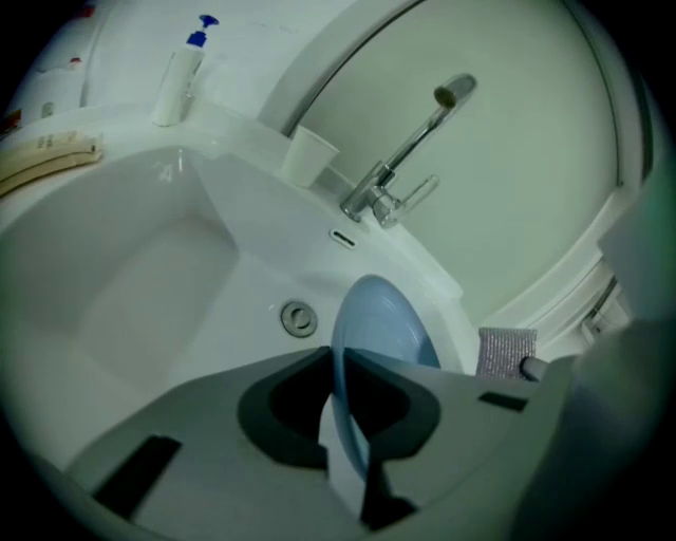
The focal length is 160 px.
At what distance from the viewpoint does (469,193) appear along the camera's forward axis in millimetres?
404

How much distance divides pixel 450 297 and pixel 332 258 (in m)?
0.456

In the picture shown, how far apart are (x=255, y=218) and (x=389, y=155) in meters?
0.382

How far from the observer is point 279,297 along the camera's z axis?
25.7 cm

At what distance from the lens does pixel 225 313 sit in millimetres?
188

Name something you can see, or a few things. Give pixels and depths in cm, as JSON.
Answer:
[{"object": "small white cup", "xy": [310, 156], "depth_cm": 19.0}, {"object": "drain", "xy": [298, 316], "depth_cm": 25.9}]

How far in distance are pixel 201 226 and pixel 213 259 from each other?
0.057 metres

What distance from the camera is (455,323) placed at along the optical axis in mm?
356

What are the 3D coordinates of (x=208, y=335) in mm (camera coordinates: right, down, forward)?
(-159, 82, 158)

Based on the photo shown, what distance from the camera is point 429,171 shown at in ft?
1.257

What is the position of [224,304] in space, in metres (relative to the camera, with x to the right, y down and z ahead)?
(-0.155, 0.049, 0.192)

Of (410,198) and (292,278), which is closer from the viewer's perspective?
(410,198)

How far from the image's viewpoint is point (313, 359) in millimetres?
86

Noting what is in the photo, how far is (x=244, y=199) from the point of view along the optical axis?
20.5 centimetres

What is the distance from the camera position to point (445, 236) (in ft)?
1.676

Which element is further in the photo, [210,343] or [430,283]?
[430,283]

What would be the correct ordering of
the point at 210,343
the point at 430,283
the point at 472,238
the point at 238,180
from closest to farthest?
the point at 210,343, the point at 238,180, the point at 430,283, the point at 472,238

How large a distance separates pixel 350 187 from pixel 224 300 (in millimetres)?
285
